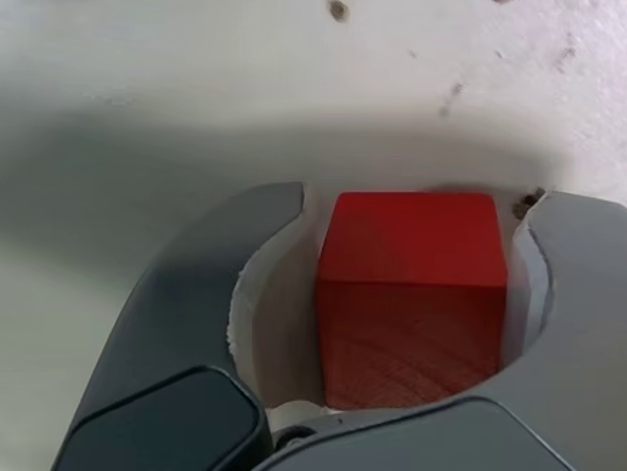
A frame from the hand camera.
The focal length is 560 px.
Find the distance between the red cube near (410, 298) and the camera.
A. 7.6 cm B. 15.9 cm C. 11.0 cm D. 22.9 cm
C
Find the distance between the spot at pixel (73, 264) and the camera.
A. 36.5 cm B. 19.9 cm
B
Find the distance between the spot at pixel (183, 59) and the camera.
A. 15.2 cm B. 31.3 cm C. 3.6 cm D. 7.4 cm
A
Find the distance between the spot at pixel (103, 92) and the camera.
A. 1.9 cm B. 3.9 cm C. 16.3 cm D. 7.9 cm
C
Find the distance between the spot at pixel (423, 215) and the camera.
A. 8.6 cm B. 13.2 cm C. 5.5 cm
B
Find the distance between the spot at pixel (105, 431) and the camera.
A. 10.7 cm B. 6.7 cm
B
